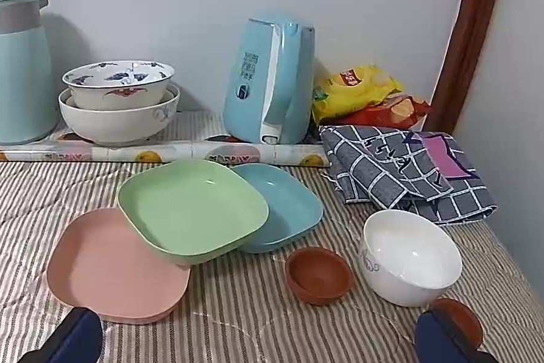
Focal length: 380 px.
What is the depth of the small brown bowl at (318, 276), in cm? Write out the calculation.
Actual size ≈ 7.2 cm
Edges: (285, 278), (353, 274)
Size in the image = sqrt((353 - 285)^2 + (278 - 274)^2) = 68 px
Distance from the camera = focal length * actual size / size in the image = 380 * 7.2 / 68 = 40.2 cm
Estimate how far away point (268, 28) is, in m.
0.512
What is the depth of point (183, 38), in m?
0.617
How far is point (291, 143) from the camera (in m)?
0.606
